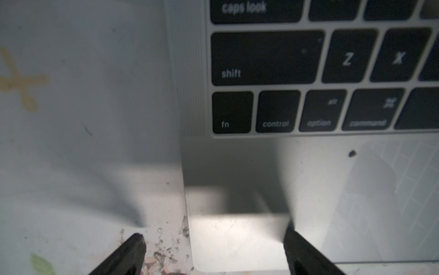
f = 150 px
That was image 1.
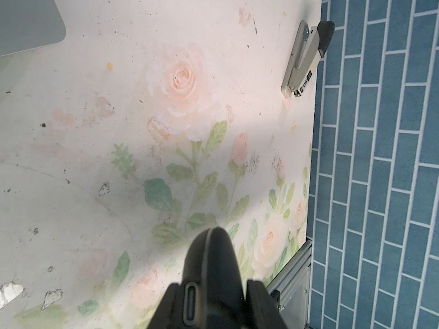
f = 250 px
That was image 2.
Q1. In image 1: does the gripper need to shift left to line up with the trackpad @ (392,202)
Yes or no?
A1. no

